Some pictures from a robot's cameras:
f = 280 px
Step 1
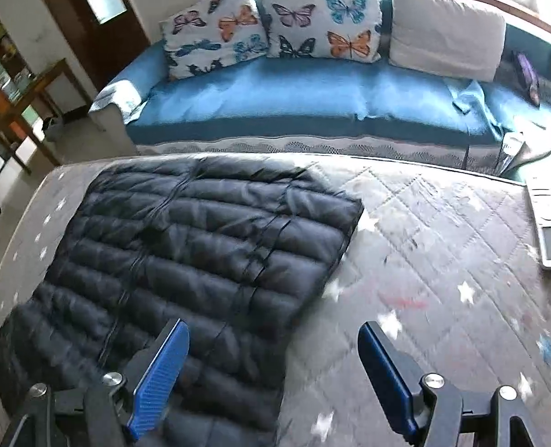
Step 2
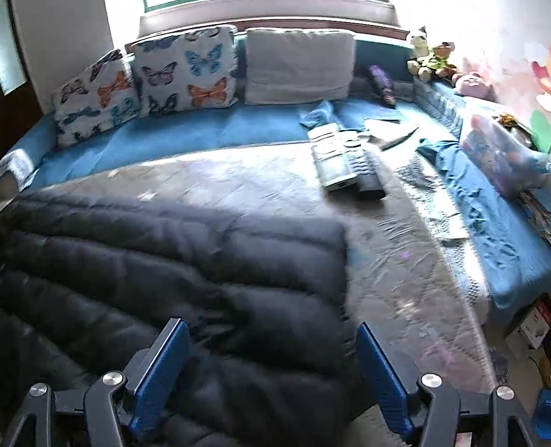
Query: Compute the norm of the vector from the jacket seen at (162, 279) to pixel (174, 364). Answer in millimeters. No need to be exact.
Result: 78
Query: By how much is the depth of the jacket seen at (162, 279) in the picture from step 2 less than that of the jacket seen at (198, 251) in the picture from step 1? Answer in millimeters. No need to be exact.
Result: 117
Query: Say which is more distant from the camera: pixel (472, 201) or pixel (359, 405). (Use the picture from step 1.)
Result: pixel (472, 201)
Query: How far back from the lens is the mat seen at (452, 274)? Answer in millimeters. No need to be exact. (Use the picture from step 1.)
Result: 242
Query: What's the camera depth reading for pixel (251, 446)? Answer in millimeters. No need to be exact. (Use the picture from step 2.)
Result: 97
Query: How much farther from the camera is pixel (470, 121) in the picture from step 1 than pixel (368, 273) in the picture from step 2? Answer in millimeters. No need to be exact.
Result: 554
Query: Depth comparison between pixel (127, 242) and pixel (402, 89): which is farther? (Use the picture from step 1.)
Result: pixel (402, 89)
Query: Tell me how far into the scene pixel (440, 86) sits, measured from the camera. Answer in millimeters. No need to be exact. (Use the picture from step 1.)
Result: 945
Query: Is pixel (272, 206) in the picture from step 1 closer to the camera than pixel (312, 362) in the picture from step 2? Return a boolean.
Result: false
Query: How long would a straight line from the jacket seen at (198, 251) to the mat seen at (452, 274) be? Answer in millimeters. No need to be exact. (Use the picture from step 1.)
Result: 265
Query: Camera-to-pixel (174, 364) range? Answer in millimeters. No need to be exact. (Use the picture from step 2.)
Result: 88
